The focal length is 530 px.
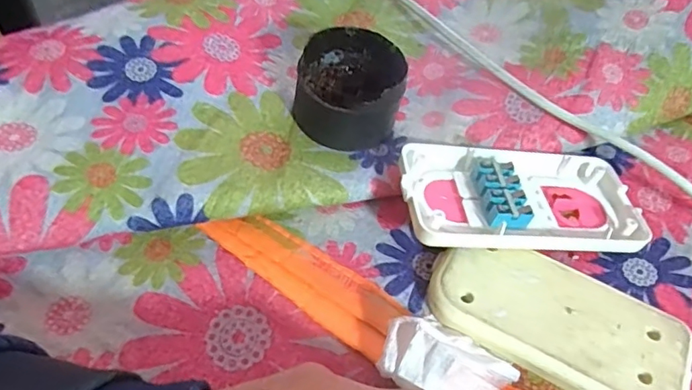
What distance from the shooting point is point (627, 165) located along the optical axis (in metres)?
0.311

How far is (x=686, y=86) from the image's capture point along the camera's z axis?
310 mm

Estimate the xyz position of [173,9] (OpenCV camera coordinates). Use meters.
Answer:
(-0.104, -0.112, 0.320)

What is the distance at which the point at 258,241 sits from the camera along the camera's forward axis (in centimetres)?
26.7

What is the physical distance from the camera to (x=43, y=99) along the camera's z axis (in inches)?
10.61

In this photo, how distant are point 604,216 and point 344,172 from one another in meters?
0.142

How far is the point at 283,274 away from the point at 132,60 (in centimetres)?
14.5

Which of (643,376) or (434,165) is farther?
(434,165)

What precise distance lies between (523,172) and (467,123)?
4.1 centimetres

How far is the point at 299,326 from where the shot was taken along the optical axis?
9.77 inches

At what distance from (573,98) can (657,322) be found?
0.130 meters

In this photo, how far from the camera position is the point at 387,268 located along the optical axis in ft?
0.857

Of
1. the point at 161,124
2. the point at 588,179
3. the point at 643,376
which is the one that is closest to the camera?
the point at 643,376

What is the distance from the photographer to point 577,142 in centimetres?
30.7

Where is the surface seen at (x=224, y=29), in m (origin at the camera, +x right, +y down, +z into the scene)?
(-0.074, -0.101, 0.323)

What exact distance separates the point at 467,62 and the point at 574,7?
74mm

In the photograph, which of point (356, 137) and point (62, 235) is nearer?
point (62, 235)

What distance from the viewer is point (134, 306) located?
0.817 ft

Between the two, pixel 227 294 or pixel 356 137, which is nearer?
pixel 227 294

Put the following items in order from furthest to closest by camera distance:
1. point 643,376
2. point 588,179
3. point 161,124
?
point 588,179 → point 161,124 → point 643,376

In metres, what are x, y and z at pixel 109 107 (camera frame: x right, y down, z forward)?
(-0.121, -0.045, 0.272)

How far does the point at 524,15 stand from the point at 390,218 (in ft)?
0.550

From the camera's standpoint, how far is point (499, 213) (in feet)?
0.839
